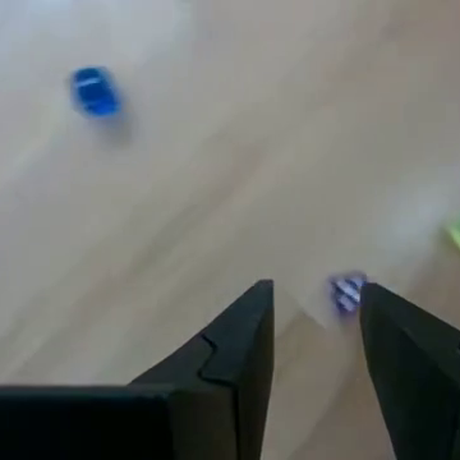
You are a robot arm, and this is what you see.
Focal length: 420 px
in this photo, which way does the blue die @ (93, 92) have to slide to end up at the small purple die @ (348, 293): right or left?
Right
Say whether the blue die @ (93, 92) appears up or down from the small purple die @ (348, 293) in the image.
Up
